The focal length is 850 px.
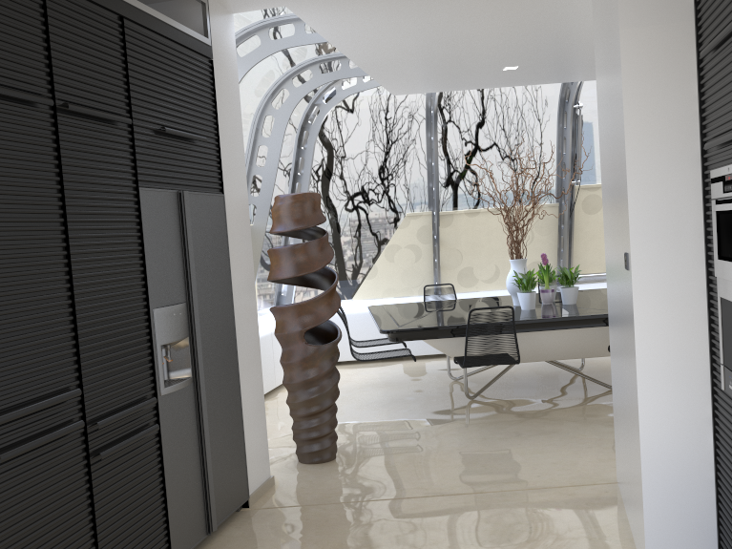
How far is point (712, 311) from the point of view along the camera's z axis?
334 cm

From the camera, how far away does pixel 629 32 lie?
132 inches

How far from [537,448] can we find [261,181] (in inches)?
159

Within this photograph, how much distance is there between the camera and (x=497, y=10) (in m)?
5.57

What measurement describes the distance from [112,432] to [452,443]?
124 inches

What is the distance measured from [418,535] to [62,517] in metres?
1.87

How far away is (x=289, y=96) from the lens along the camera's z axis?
8.30 metres

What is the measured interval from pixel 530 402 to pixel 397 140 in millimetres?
3939

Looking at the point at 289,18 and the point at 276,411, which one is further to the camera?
the point at 276,411

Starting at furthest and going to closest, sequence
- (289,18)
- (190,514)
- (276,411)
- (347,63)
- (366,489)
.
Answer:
(347,63)
(276,411)
(289,18)
(366,489)
(190,514)

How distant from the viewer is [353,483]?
17.0 ft

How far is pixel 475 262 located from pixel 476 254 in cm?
10

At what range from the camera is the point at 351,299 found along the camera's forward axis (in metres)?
10.6

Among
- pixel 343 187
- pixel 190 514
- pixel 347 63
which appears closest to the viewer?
pixel 190 514

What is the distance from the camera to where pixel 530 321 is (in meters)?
6.71

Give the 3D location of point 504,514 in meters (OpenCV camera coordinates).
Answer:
(0.73, 1.26, 4.45)

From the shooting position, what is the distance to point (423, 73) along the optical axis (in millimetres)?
7584

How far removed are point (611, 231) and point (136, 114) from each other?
2.39 metres

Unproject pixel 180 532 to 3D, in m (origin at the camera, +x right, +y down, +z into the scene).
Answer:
(-0.87, 1.22, 3.94)

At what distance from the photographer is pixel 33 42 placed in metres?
3.04

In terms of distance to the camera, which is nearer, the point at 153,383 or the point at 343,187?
the point at 153,383

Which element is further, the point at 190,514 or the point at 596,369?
the point at 596,369

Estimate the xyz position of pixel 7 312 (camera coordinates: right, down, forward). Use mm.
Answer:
(-1197, 127, 2775)
